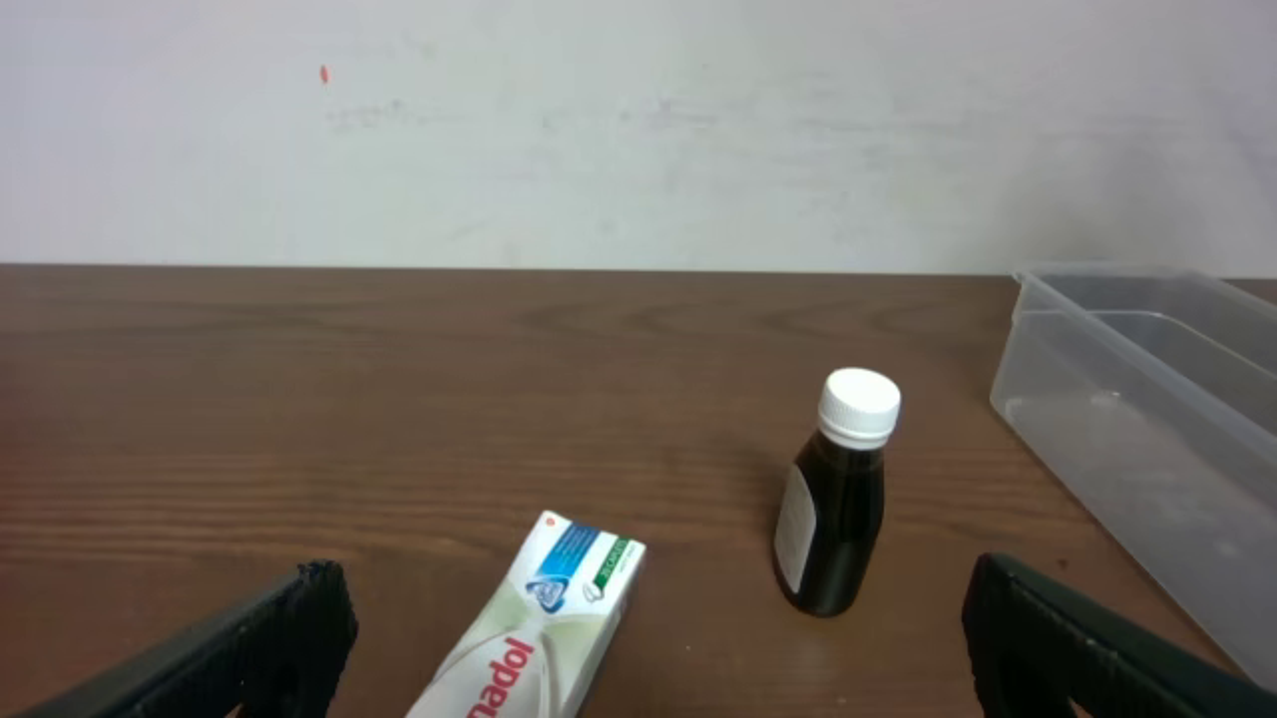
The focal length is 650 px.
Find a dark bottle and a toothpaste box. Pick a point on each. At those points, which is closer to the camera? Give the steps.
Dark bottle: pixel (831, 509), depth ≈ 26.7 cm
Toothpaste box: pixel (521, 665), depth ≈ 23.5 cm
Comparison: 23.5 < 26.7
Answer: toothpaste box
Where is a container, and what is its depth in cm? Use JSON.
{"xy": [1132, 397], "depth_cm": 32.2}
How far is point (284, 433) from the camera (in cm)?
39.7
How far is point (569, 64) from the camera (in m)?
0.529
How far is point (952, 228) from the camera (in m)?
0.622
